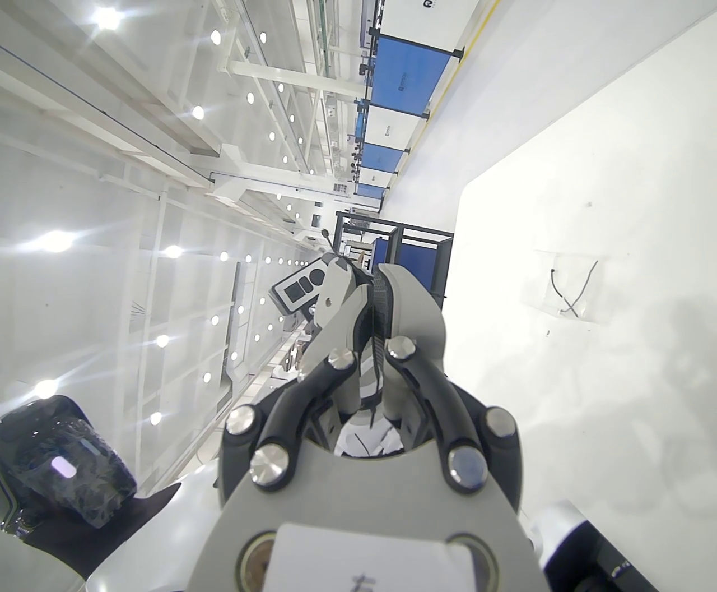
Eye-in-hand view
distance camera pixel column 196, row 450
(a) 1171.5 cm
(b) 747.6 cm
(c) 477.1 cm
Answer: c
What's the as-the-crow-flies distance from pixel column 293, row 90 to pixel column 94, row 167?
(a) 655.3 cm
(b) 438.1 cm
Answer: b
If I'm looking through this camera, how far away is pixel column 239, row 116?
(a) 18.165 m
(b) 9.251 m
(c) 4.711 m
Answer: c
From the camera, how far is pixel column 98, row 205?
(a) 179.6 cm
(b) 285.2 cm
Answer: b
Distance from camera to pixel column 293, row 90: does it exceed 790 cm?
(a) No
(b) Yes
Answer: a
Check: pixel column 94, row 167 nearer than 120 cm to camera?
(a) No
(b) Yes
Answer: a
